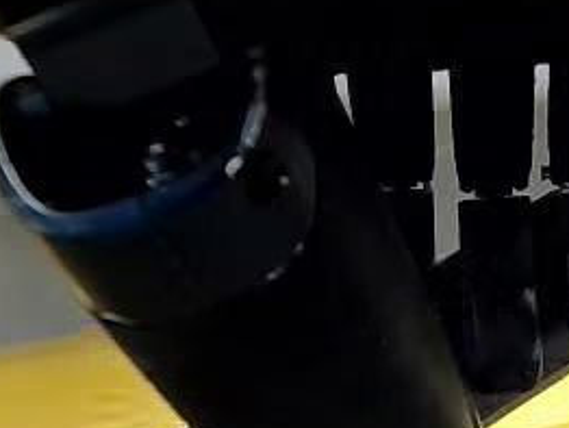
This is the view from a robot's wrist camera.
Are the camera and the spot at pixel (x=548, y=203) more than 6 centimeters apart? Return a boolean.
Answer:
true
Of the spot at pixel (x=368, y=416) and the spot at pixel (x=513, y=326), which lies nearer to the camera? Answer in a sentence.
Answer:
I'd say the spot at pixel (x=368, y=416).
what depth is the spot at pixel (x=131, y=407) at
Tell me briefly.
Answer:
About 43.1 centimeters.
